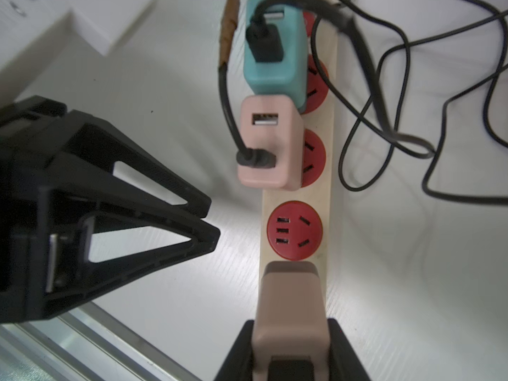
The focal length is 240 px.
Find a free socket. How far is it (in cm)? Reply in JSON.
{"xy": [294, 231], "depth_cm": 15.6}
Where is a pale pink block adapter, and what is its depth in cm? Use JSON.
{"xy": [269, 144], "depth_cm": 11.1}
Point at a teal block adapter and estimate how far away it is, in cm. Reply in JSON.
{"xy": [273, 52], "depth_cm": 10.5}
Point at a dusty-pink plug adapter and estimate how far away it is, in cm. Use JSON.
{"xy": [290, 295], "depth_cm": 9.0}
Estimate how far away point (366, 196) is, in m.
0.18
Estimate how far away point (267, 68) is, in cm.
11.1
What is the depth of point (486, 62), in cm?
16.9
